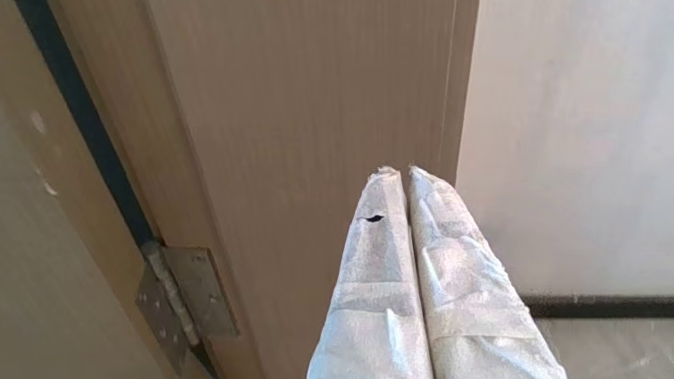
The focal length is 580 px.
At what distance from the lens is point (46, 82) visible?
0.37 m

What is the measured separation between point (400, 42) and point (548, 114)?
28.9 centimetres

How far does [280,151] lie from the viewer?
0.42m

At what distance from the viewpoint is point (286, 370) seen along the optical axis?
667 millimetres

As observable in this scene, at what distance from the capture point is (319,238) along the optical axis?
48.6 centimetres

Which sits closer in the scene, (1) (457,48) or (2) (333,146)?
(1) (457,48)

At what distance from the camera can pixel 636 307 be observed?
2.700ft

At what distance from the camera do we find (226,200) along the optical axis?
459 millimetres

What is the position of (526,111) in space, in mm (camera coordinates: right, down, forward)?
(189, -77, 576)

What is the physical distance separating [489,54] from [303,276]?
0.26m

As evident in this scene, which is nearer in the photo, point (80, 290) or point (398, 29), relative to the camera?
point (398, 29)

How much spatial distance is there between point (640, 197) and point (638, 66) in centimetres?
19.1

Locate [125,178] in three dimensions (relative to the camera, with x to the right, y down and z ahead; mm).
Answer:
(-164, -8, 459)

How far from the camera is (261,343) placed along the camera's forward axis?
0.62m

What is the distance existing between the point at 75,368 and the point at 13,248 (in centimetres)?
18.5

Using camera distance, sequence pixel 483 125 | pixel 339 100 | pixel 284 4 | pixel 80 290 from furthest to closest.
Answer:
pixel 483 125
pixel 80 290
pixel 339 100
pixel 284 4

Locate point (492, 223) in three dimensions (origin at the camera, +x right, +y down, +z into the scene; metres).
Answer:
(0.190, 0.043, 0.706)

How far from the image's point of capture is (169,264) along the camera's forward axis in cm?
53.7

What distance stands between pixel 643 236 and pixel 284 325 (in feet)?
1.51

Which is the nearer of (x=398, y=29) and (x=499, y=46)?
(x=398, y=29)

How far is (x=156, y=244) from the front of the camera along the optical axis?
519 millimetres

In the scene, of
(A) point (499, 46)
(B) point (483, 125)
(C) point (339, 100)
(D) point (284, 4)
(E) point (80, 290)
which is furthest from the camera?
(B) point (483, 125)

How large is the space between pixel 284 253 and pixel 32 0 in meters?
0.26
